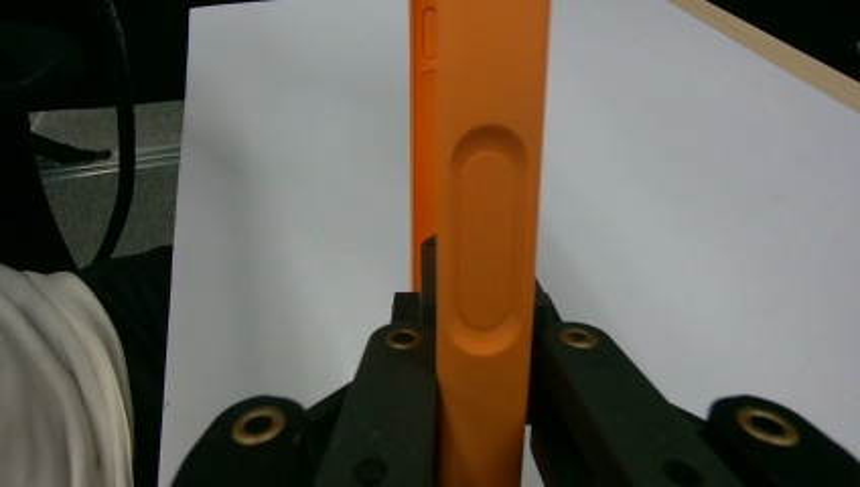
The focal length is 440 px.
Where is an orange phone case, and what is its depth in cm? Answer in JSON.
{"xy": [491, 31], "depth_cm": 5.0}
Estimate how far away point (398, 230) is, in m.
0.247
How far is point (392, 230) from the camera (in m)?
0.246
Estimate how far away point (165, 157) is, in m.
1.196
